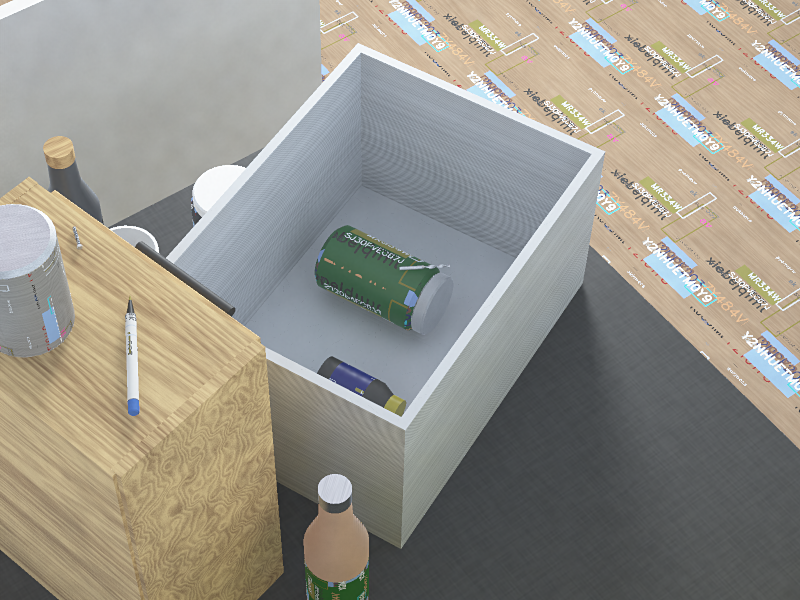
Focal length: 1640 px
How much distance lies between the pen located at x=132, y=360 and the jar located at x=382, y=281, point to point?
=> 0.51 metres.
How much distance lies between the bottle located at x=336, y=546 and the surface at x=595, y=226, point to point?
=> 1.56 metres.
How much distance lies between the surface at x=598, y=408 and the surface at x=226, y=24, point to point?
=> 0.75 metres.
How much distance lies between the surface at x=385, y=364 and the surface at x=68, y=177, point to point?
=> 0.39 metres.
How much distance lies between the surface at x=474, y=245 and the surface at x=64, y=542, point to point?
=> 0.64 metres.
